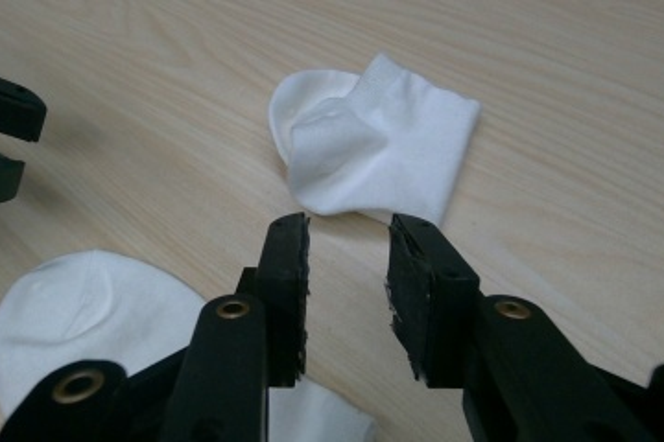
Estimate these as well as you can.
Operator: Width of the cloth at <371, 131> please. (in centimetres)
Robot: 9.4 centimetres
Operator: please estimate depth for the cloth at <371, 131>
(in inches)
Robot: 7.4 inches
